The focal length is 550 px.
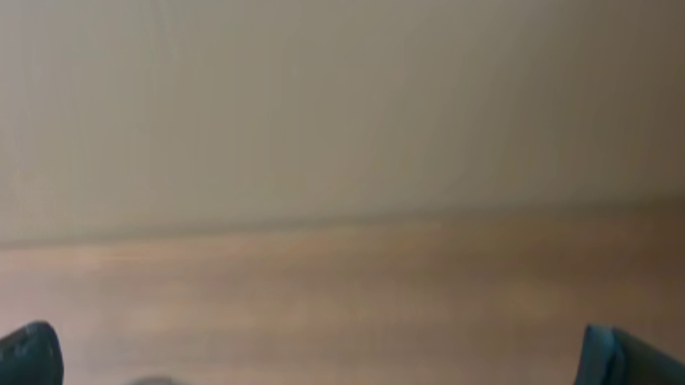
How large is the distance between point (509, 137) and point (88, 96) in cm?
55.0

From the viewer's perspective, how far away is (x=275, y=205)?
778mm

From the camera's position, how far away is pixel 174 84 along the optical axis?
2.223ft

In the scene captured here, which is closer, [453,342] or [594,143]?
[453,342]

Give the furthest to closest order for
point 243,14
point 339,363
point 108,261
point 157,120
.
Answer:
point 108,261, point 157,120, point 243,14, point 339,363

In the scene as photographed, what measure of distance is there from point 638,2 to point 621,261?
0.31 meters

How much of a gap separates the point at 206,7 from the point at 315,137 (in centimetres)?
21.3

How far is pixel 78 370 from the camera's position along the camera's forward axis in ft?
2.00

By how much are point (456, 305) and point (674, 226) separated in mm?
327

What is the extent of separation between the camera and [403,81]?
2.228ft

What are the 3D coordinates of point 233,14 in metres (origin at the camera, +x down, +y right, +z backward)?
(-0.212, -0.130, -0.631)

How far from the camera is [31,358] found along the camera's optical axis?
0.09 metres

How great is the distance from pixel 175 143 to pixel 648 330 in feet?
1.97

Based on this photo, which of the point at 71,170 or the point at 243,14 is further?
the point at 71,170

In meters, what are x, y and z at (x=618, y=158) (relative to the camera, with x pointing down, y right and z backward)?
(-0.046, 0.372, -0.743)

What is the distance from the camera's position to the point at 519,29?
2.121 feet

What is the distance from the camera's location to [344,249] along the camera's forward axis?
75.0cm

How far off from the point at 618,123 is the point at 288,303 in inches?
19.01

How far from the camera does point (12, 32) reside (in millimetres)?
637

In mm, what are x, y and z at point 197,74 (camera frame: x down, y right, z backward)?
(-148, -182, -671)

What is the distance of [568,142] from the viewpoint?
72.8 centimetres

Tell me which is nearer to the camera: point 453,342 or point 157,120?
point 453,342

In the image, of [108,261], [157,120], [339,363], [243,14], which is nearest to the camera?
[339,363]
